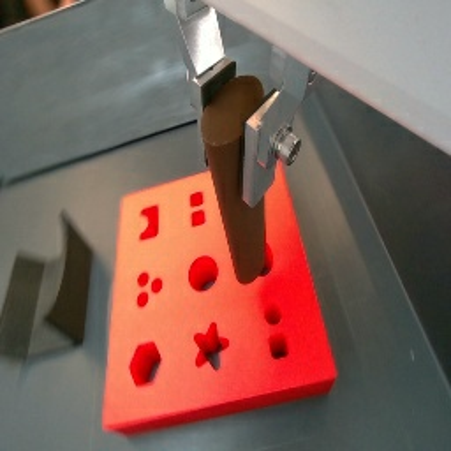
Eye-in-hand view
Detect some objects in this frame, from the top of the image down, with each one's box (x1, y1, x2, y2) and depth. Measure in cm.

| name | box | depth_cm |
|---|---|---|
| red shape sorter board | [104, 169, 336, 433] | 29.0 |
| dark brown curved block | [0, 213, 93, 359] | 39.9 |

